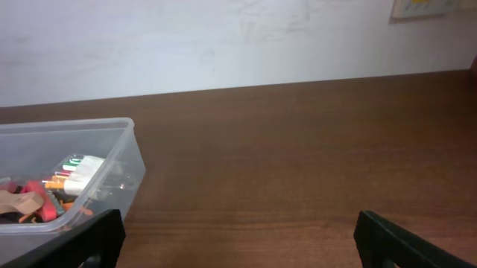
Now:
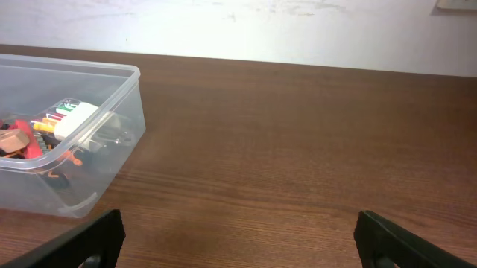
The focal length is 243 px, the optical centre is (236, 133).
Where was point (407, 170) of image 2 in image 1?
[386, 172]
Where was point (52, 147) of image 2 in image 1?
[64, 202]
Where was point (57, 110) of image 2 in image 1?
[64, 167]
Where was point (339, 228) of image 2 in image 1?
[330, 237]
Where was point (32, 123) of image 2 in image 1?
[43, 183]
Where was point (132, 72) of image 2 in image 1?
[127, 124]
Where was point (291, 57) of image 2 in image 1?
[271, 79]
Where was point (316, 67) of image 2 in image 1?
[295, 84]
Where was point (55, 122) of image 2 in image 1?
[64, 178]
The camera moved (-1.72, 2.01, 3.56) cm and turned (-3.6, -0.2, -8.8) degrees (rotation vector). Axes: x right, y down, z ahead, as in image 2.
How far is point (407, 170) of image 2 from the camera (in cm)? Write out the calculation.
Same point in image 1: (386, 172)
Lens distortion: small
Corrected for the turn = (386, 172) rotated by (3.6, 0.2, 8.8) degrees = (379, 179)
Disparity in x = 379 − 407 = -28 px
Pixels from centre = 379 − 236 = 143 px
Depth = (focal length × move right − pixels from centre × move ahead) ÷ disparity = (243 × (-1.72) − 143 × 3.56) ÷ (-28) = (-417.96 − 509.08) ÷ (-28) = -927.04 ÷ (-28) = 33.1 cm
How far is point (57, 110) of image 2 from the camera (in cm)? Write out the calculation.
Same point in image 1: (64, 167)
Lens distortion: small
Corrected for the turn = (64, 167) rotated by (3.6, 0.2, 8.8) degrees = (64, 125)
Disparity in y = 125 − 110 = 15 px
Pixels from centre = 125 − 133 = -8 px
Depth = (focal length × move down − pixels from centre × move ahead) ÷ disparity = (243 × 2.01 − (-8) × 3.56) ÷ 15 = (488.43 − (-28.48)) ÷ 15 = 516.91 ÷ 15 = 34.5 cm
